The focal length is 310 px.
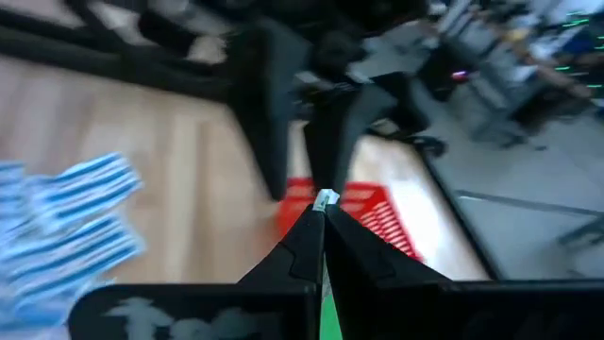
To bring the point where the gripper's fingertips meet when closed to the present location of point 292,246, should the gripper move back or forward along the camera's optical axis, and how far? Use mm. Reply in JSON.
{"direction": "back", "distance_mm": 36}

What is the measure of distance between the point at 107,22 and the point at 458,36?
3724mm

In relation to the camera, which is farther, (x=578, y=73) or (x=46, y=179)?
(x=578, y=73)

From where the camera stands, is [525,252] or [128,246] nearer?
[128,246]

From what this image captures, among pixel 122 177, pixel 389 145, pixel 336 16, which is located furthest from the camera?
pixel 389 145

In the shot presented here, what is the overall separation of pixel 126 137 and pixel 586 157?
5513mm

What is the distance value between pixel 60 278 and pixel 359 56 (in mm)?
268

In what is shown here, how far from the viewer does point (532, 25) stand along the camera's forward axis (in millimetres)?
3130

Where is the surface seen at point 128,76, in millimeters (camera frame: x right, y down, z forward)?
(-224, -119, 397)

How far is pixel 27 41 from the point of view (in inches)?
14.11

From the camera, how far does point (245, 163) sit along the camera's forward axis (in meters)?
0.399

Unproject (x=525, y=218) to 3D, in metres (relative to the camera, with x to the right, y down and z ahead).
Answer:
(1.861, 0.419, 2.529)

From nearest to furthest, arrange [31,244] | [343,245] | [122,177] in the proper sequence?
1. [343,245]
2. [31,244]
3. [122,177]

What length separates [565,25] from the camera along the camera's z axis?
3.045 m

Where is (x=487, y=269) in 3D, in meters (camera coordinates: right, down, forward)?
(0.286, 0.156, 0.468)

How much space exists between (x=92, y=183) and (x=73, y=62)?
7.15 inches

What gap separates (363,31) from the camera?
179mm

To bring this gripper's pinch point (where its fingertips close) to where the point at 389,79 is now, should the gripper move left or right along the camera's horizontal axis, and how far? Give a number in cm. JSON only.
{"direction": "right", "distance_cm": 4.8}

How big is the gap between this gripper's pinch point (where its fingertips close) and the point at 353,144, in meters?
0.069

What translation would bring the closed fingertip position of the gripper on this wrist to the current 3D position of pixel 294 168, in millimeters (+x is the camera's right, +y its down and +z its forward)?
(-19, -18, 325)

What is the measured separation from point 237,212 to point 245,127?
0.670ft

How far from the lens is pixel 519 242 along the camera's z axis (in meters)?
2.255

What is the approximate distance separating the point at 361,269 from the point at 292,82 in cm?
10.5

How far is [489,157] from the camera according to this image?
3037 millimetres

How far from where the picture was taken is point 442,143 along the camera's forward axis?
626mm

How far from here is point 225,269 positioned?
0.978 ft

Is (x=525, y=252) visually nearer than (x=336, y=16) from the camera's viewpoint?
No
